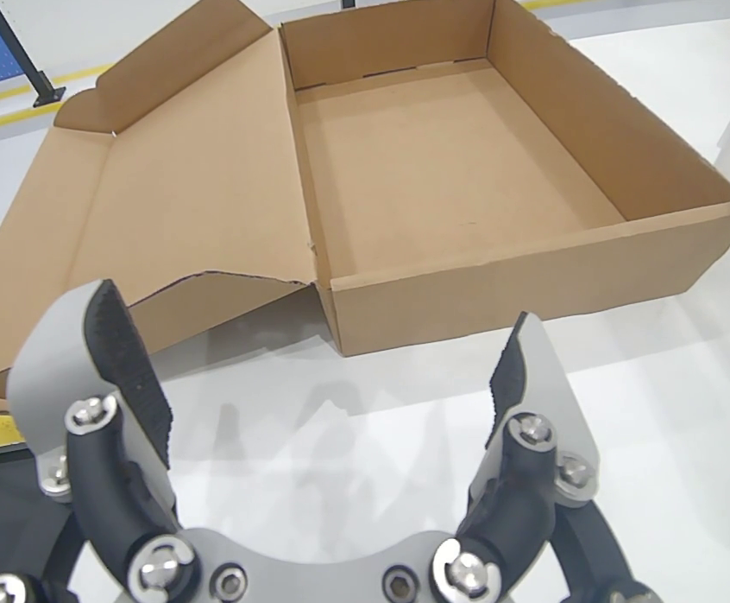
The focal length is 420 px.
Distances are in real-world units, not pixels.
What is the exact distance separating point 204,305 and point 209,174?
0.467 feet

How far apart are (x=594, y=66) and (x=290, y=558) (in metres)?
0.36

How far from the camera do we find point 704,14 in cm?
172.3

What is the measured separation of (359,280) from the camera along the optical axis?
200mm

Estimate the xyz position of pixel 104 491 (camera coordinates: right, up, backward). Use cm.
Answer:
(-4.8, -3.5, -6.9)

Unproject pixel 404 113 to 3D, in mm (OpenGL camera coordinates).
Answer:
(37, 176, -394)

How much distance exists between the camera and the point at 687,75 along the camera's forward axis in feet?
1.36

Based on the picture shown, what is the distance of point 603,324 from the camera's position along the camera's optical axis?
0.26 meters

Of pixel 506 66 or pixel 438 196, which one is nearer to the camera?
pixel 438 196

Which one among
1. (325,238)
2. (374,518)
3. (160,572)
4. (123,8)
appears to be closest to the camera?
(160,572)

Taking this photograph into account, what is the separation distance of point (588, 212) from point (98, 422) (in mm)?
325

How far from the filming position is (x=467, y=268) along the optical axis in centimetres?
20.3

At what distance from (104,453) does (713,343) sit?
30.0 centimetres

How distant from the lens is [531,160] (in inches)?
13.62

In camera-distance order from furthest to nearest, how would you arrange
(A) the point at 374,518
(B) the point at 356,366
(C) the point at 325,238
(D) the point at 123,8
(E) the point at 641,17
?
1. (E) the point at 641,17
2. (D) the point at 123,8
3. (C) the point at 325,238
4. (B) the point at 356,366
5. (A) the point at 374,518

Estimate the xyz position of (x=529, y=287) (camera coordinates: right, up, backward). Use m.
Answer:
(0.084, 0.007, -0.229)

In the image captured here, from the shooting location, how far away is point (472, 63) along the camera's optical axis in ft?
1.43

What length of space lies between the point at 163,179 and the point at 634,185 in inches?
13.37

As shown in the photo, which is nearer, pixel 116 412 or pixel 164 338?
pixel 116 412

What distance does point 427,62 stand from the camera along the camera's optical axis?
0.44 meters

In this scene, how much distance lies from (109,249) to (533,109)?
38.0 cm

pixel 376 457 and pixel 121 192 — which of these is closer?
pixel 376 457

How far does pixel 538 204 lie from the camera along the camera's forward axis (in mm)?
319
